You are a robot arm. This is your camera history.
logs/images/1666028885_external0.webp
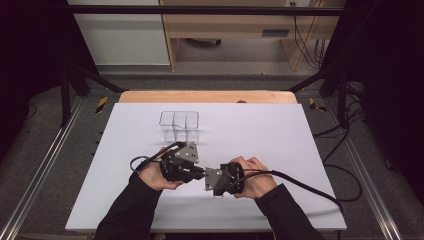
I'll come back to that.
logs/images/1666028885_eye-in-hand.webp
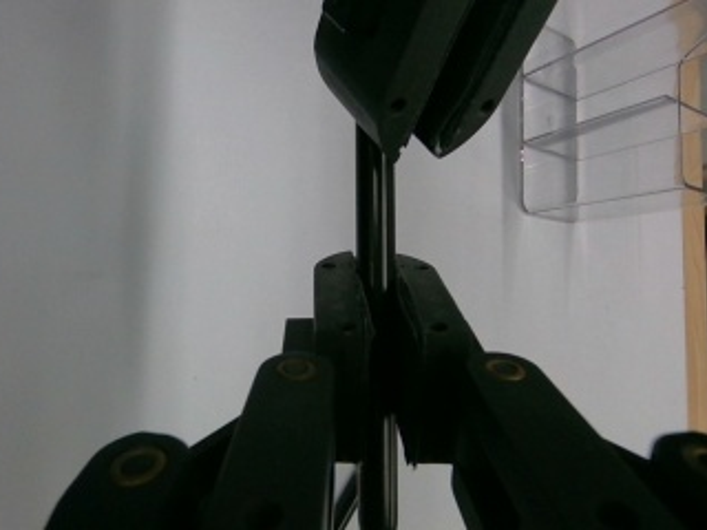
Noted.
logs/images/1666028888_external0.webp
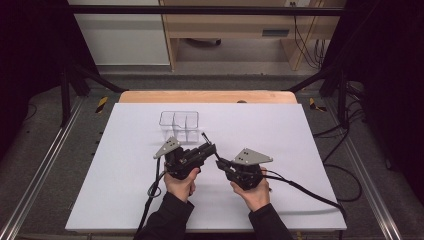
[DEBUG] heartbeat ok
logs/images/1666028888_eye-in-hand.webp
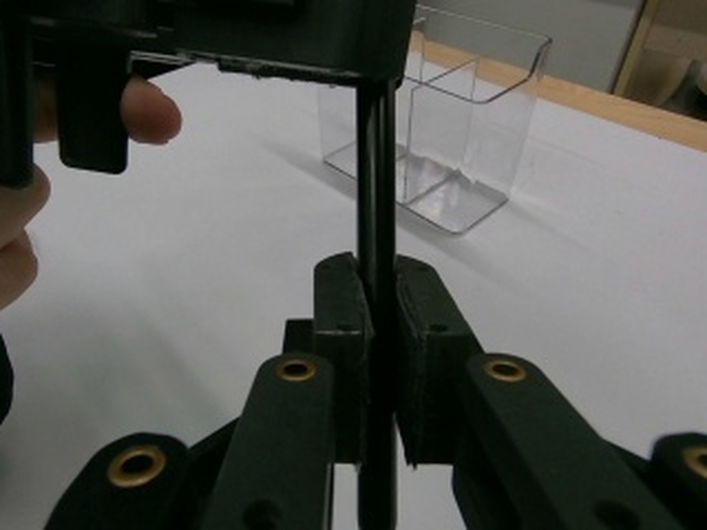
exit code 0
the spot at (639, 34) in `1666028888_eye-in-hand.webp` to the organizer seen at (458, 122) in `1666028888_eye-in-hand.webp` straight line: 132.0 cm
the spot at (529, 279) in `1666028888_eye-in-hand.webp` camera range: 26.7 cm
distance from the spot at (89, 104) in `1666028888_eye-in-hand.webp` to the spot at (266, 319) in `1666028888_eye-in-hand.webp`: 13.7 cm
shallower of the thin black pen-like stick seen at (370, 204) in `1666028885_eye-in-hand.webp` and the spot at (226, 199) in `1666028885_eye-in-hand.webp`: the thin black pen-like stick seen at (370, 204) in `1666028885_eye-in-hand.webp`
